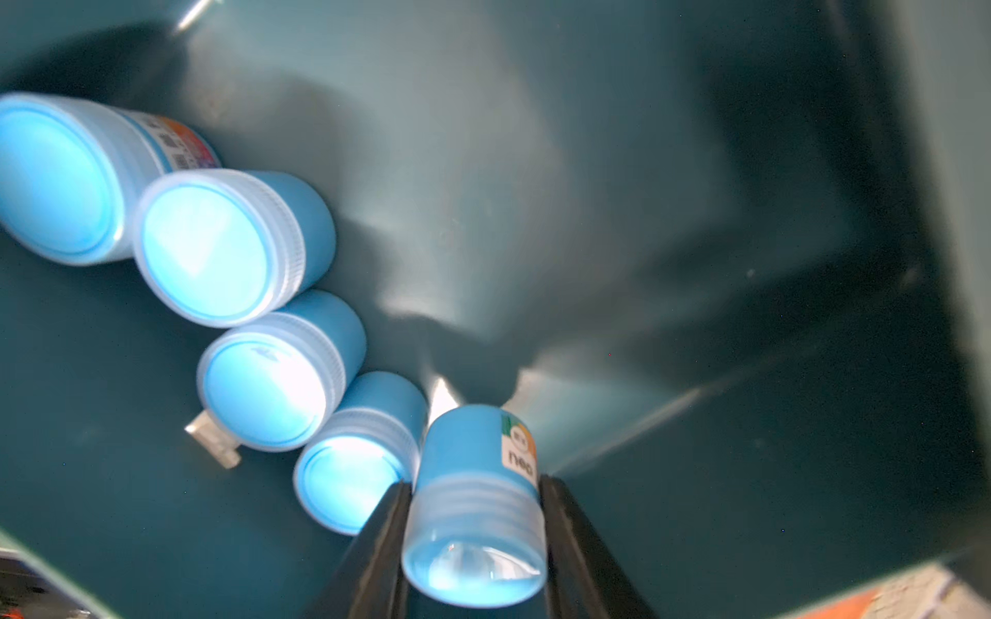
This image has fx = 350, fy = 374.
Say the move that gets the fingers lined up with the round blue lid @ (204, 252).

73 millimeters to the left and 58 millimeters up in the gripper's frame.

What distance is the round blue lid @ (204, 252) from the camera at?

Close to 92 millimeters.

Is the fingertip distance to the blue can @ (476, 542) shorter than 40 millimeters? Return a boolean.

true

